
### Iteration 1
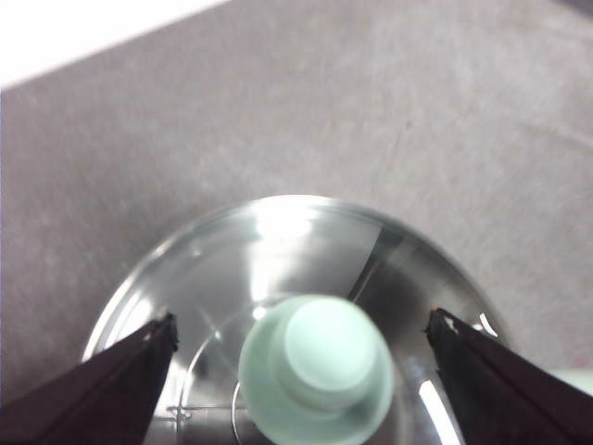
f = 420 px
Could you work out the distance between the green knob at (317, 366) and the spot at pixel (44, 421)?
About 6.4 cm.
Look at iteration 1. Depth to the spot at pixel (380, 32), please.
About 51.9 cm.
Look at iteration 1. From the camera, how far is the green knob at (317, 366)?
About 11.4 cm.

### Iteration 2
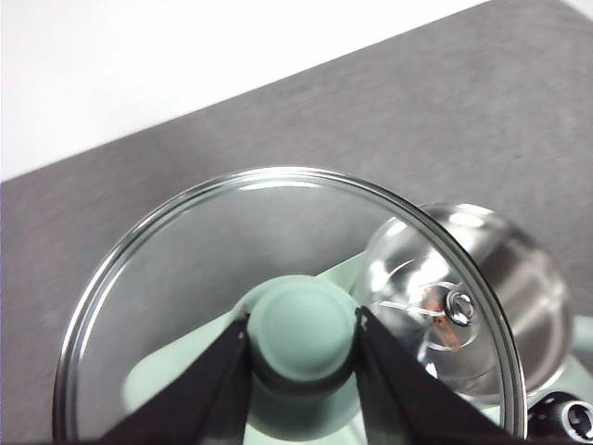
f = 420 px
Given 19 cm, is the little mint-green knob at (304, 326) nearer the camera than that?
Yes.
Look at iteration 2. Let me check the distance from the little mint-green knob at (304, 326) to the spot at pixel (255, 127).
About 49.6 cm.

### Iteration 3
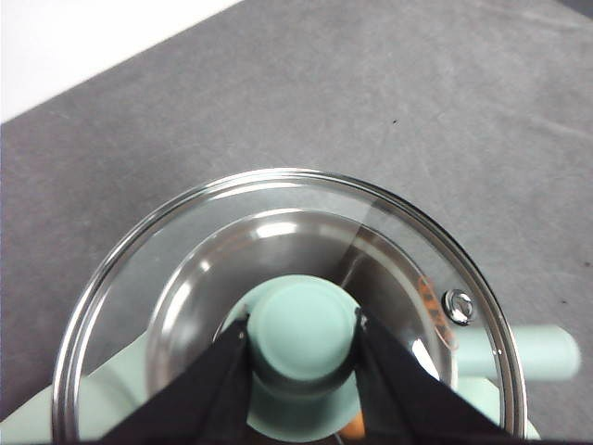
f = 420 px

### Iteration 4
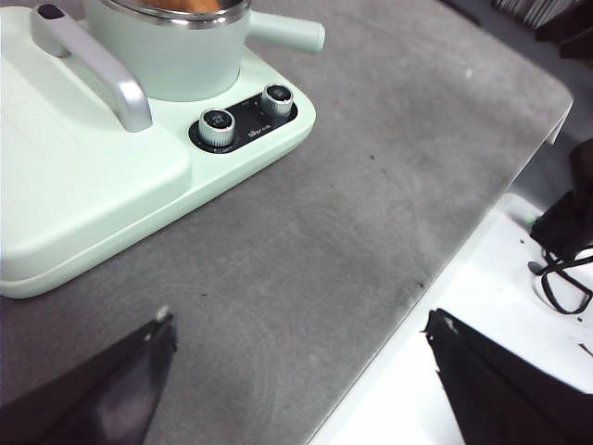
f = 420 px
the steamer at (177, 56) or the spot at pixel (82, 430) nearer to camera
The spot at pixel (82, 430).
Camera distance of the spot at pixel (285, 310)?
About 38.0 cm.
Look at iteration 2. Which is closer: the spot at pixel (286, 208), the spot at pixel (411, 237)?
The spot at pixel (411, 237).
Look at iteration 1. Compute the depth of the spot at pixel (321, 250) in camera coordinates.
About 20.0 cm.
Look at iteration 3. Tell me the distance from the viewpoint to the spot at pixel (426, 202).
About 43.5 cm.
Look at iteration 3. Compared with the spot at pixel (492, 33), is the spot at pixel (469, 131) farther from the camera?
No.
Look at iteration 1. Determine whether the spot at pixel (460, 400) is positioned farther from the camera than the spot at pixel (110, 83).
No.
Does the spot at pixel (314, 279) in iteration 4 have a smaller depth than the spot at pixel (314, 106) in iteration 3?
Yes.
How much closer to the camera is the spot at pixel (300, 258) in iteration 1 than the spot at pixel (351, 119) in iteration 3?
29.0 cm.
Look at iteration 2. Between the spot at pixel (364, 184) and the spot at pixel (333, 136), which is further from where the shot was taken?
The spot at pixel (333, 136).
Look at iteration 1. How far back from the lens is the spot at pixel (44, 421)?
About 7.2 cm.
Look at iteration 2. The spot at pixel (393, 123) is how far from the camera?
About 59.1 cm.
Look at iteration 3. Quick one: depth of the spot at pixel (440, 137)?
About 48.2 cm.
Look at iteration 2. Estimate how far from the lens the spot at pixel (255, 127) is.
About 57.2 cm.
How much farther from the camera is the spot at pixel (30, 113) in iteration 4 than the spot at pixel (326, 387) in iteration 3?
21.8 cm.
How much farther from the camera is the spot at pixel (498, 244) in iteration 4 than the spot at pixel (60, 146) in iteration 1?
12.4 cm.
